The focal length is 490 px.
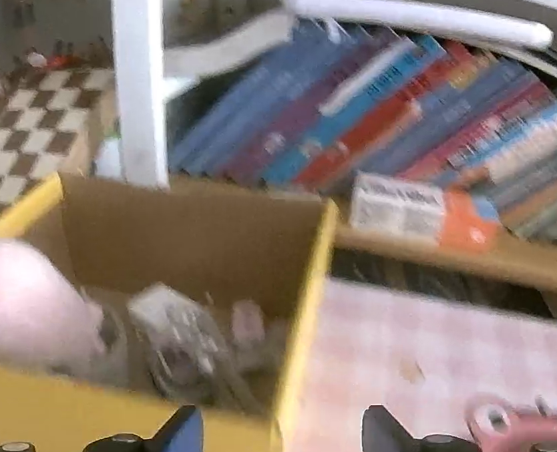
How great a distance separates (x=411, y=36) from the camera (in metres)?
0.46

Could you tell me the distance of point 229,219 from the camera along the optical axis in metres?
0.39

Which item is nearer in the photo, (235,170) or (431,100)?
(431,100)

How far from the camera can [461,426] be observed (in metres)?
0.34

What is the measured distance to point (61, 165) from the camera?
45.3 centimetres

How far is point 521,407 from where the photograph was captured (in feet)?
1.15

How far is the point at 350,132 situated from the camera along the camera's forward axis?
0.51m

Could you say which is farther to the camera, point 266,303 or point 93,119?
point 93,119

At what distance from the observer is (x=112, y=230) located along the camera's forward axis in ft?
1.37

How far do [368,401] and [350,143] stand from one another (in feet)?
0.88

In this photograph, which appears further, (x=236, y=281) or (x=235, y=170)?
(x=235, y=170)

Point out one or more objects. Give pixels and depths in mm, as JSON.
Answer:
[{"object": "pink checked cloth", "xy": [496, 347], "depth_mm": 414}]

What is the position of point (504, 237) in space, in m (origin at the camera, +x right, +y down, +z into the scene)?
(0.247, 0.007, 0.508)

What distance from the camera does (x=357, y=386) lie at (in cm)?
36.8

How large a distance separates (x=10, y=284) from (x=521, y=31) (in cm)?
40.0

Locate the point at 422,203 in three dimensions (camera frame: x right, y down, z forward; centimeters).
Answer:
(14.0, -2.4, 47.4)

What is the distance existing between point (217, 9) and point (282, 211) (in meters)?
0.41

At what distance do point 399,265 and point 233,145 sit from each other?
8.92 inches
